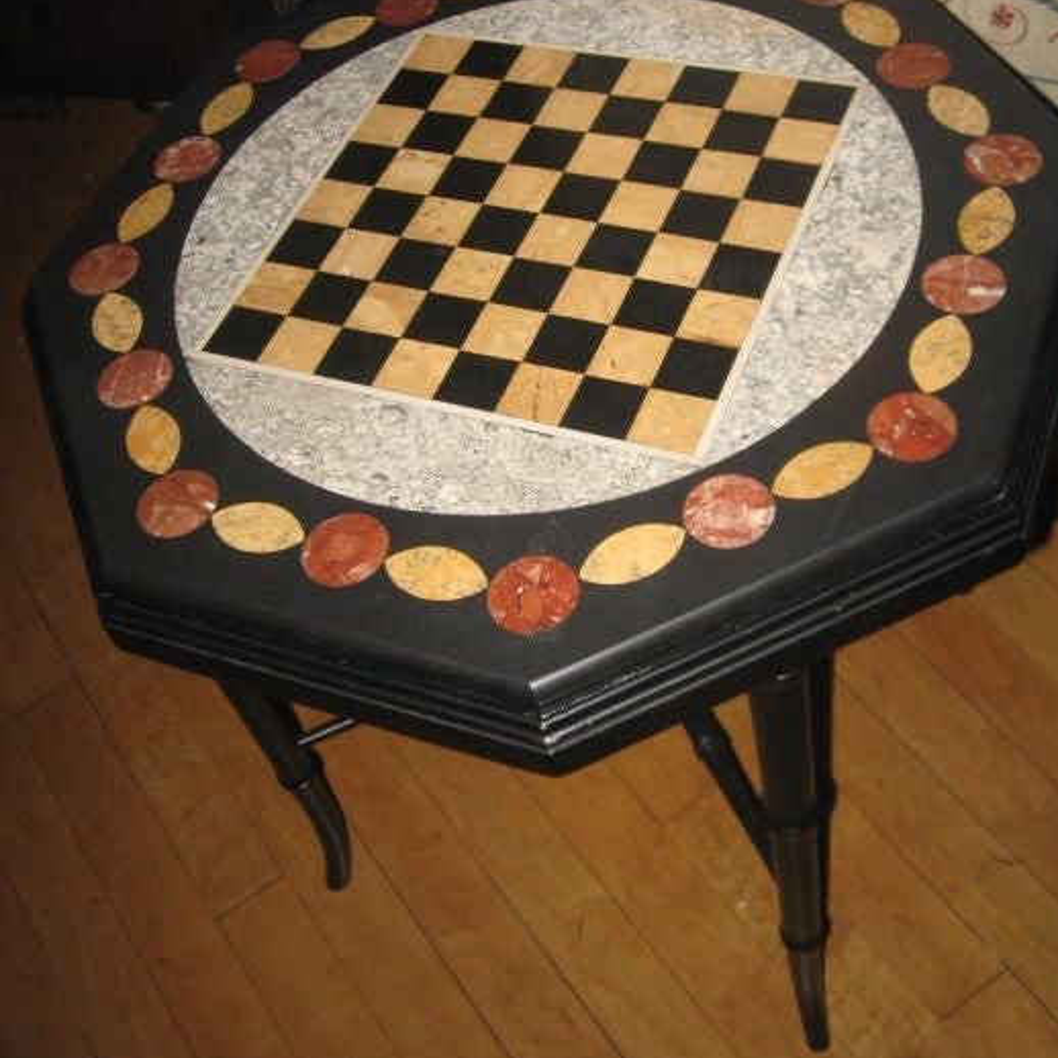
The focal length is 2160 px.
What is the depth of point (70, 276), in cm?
156.2
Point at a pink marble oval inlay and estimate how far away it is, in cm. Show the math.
Pixel: (532, 595)
Opposite edges: (489, 609), (579, 579)
Span in pixels = √((579 − 489)² + (609 − 579)²) = 95 px
Real span ≈ 5.8 cm
Depth = focal length × real span / span in pixels = 2160 × 5.8 / 95 = 131.9 cm
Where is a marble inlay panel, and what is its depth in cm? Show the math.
Pixel: (544, 460)
Opposite edges: (195, 362), (918, 190)
Span in pixels = √((918 − 195)² + (362 − 190)²) = 743 px
Real span ≈ 50.1 cm
Depth = focal length × real span / span in pixels = 2160 × 50.1 / 743 = 145.6 cm
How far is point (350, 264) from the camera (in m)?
1.535
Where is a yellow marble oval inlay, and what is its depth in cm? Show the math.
Pixel: (634, 554)
Opposite edges: (581, 574), (685, 532)
Span in pixels = √((685 − 581)² + (574 − 532)²) = 112 px
Real span ≈ 6.9 cm
Depth = focal length × real span / span in pixels = 2160 × 6.9 / 112 = 133.1 cm
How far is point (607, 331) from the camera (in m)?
1.455
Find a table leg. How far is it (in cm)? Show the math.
Pixel: (799, 824)
Opposite edges: (795, 672), (811, 1048)
Span in pixels = √((811 − 795)² + (1048 − 672)²) = 376 px
Real span ≈ 26.4 cm
Depth = focal length × real span / span in pixels = 2160 × 26.4 / 376 = 151.7 cm
